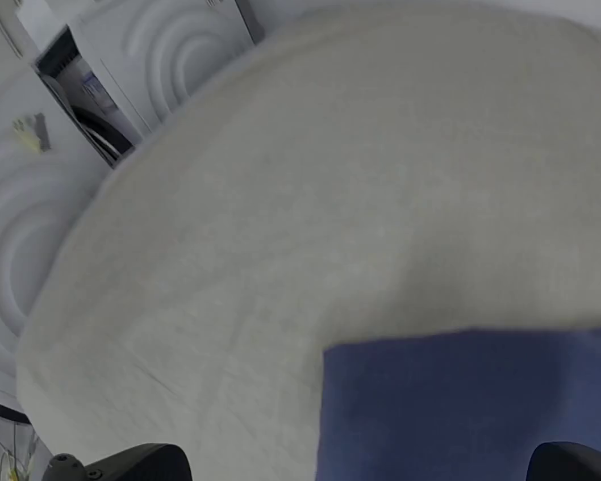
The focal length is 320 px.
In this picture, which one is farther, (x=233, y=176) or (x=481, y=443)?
(x=233, y=176)

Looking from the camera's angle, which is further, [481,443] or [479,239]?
[479,239]

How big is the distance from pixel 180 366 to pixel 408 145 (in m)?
0.320

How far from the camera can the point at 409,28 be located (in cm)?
57.9

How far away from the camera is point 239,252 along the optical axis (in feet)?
1.052

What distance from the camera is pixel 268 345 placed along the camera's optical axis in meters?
0.248

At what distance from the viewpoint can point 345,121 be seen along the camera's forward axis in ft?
1.314

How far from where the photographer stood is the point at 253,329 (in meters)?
0.261

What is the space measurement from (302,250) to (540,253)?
0.686 ft

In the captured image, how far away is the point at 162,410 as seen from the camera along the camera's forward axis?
9.58 inches

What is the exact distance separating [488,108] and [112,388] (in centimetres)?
53.1

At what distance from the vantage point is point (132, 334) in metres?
0.308

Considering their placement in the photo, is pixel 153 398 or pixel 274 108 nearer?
pixel 153 398

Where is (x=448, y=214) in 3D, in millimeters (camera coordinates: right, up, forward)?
(129, 26, 265)

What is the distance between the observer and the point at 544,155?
10.43 inches

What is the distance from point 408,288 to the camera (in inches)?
9.44

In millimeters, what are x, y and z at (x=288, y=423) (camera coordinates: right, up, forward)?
(-12, -128, 203)

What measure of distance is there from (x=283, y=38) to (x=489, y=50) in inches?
20.68

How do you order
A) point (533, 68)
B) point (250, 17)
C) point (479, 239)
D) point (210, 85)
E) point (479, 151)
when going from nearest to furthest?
point (479, 239) → point (479, 151) → point (533, 68) → point (210, 85) → point (250, 17)

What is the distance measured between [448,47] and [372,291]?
1.592 ft

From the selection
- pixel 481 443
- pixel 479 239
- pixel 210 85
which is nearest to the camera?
pixel 481 443

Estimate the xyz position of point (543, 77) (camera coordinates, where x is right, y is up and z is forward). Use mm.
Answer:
(340, 263, 348)

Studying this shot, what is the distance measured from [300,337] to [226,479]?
12.5 cm
